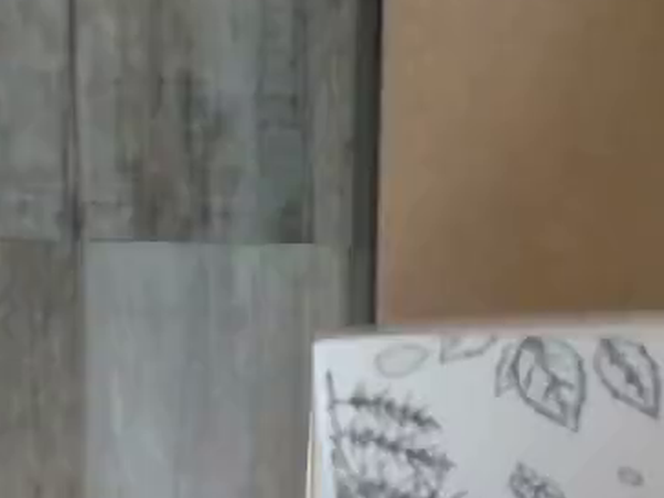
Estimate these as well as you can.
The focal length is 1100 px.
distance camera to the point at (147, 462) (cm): 39.1
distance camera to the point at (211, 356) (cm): 39.5
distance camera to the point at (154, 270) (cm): 39.5
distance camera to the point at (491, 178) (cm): 33.0
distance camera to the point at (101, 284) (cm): 39.3
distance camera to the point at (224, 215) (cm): 39.8
